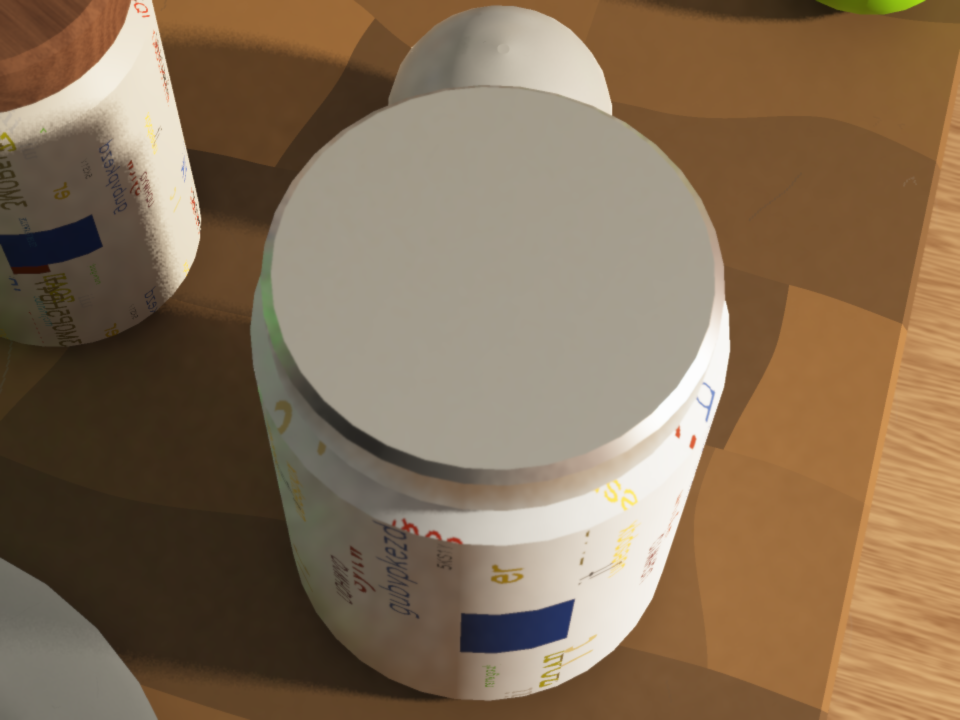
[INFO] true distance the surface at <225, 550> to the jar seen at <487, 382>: 13.5 centimetres.
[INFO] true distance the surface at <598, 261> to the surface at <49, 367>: 17.9 centimetres.
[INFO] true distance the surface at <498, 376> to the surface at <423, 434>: 1.7 centimetres.
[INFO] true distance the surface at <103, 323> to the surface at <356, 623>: 10.8 centimetres.
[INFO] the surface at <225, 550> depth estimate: 39.9 centimetres.
